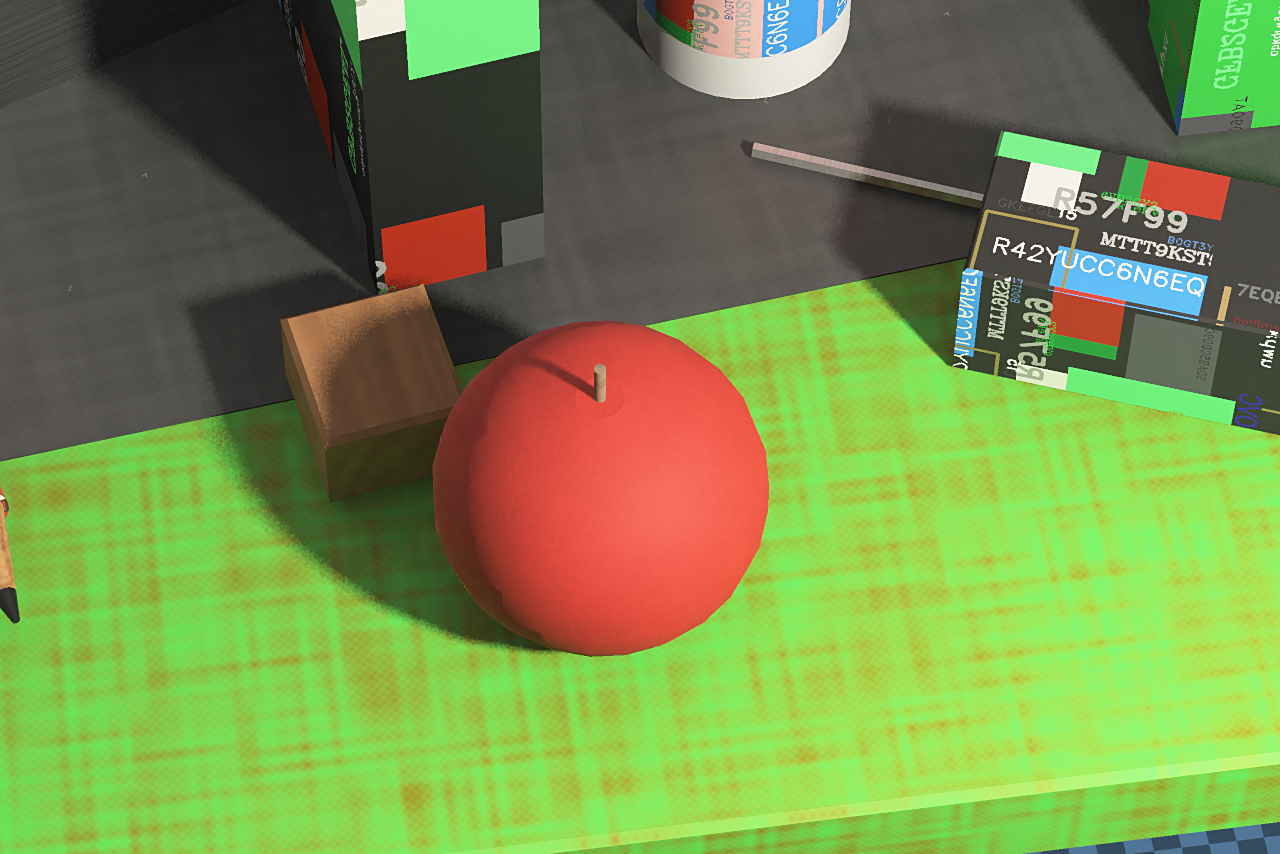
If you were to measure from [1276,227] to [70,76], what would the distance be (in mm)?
290

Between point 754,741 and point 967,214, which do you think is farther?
point 967,214

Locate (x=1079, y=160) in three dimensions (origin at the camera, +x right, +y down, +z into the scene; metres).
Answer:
(0.099, -0.060, 0.967)

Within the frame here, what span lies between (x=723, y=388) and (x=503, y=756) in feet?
0.303

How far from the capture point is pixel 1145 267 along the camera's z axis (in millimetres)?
950

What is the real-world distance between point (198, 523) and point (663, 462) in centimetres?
12.3

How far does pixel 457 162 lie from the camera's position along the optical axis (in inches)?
37.75

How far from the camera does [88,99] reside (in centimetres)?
102.4

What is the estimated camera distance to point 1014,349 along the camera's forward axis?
3.174 ft

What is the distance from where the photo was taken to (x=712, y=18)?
1003 mm

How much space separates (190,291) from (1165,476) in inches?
8.95

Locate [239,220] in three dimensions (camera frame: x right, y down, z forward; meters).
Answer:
(-0.094, -0.048, 1.003)

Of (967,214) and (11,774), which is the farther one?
(967,214)

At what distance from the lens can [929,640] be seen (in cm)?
93.7

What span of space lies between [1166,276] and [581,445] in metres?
0.147

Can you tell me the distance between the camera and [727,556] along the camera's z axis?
0.901m

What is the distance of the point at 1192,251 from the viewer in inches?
37.49

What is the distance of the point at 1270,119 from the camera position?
101.8 cm

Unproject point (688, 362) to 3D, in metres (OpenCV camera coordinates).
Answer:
(0.010, -0.014, 0.906)

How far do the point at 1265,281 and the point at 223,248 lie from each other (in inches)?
9.47
